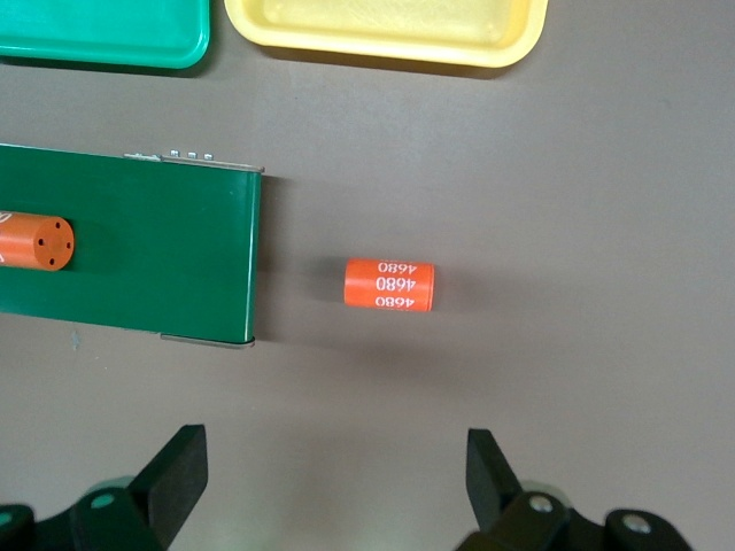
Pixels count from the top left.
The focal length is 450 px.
the depth at the orange cylinder at (391, 286)? (in centimeters) Answer in a sentence.
The orange cylinder at (391, 286) sits about 38.9 cm away.
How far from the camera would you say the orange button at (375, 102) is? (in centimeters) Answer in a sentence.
No orange button in view, so I can't say.
